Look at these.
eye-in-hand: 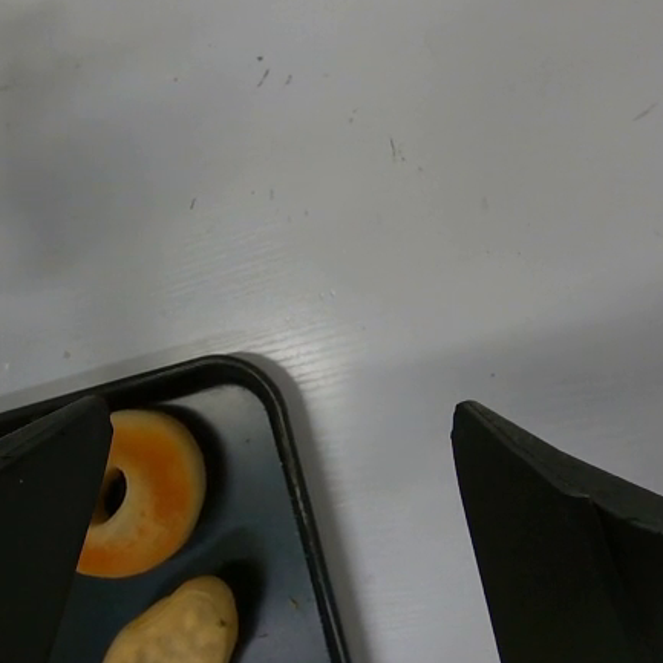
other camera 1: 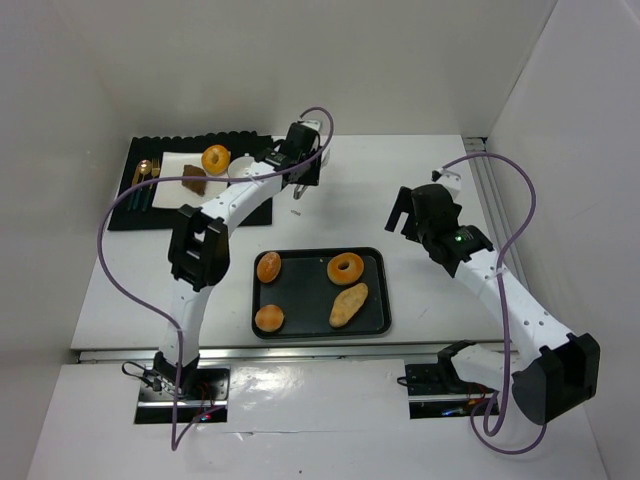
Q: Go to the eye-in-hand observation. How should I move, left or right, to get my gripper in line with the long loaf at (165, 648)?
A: Left
